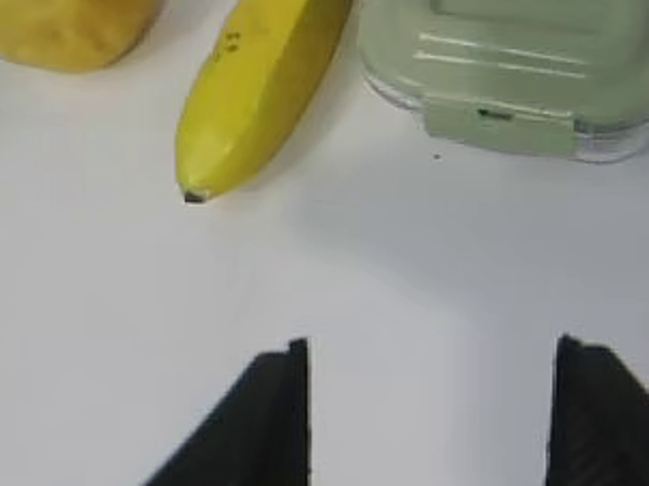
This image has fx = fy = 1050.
Depth estimate for pixel (x=628, y=80), please. Measure in cm. -> 28.7
Please report the distance between the lens and pixel (x=102, y=310). Measure in cm. -> 36.7
What distance is pixel (x=130, y=446) from the camera at in cm? -> 34.4
Along the viewing direction, how far away is pixel (x=63, y=386) in cm? -> 35.9
